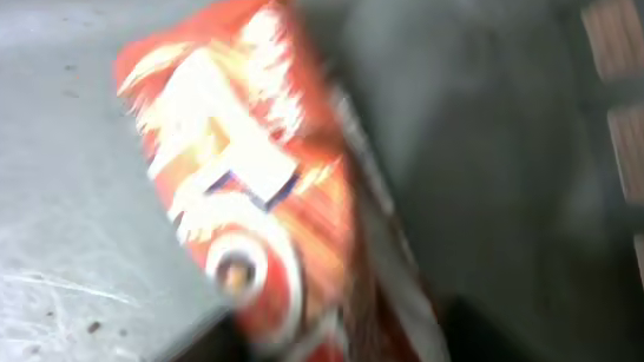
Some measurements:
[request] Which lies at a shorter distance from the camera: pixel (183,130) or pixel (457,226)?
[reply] Pixel (183,130)
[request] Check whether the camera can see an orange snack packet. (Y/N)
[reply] Y
